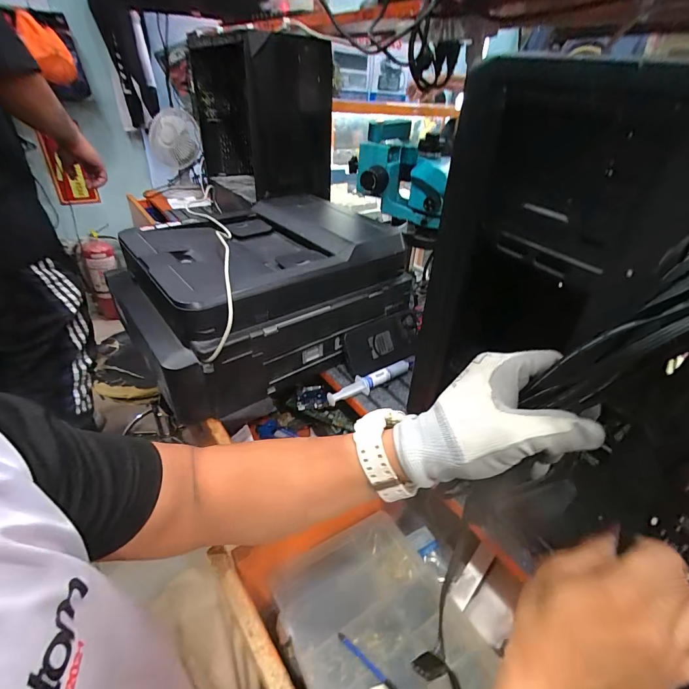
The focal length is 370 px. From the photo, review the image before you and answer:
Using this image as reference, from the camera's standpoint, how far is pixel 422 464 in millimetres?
274

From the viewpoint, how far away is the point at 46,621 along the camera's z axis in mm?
199

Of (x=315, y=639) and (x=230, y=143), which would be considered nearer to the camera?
(x=315, y=639)

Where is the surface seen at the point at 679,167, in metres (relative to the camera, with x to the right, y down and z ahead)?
(0.190, -0.101, 0.209)

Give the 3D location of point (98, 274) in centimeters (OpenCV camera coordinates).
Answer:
(-146.6, -41.5, 220.1)

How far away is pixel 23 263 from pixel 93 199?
1.63m

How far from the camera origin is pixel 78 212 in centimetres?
222.5

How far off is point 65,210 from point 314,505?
2568 mm

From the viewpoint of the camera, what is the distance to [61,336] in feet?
3.07

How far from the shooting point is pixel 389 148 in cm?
80.0

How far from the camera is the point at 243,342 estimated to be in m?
0.48

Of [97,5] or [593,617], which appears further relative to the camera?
[97,5]

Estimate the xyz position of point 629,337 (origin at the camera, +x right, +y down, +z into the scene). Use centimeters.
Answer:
(16.3, -0.4, 21.2)

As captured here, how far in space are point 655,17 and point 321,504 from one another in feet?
2.29

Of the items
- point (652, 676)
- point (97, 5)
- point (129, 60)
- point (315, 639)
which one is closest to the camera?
point (652, 676)

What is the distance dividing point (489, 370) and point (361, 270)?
34.5cm

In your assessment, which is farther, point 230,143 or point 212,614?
point 230,143

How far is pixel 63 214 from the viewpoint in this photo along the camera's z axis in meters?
2.11

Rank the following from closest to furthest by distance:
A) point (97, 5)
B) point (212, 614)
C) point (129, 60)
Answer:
point (212, 614) → point (97, 5) → point (129, 60)

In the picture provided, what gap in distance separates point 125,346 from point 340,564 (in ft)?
3.47

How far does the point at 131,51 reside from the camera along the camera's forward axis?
65.28 inches

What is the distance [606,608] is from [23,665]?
334mm

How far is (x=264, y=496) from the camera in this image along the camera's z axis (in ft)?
1.08
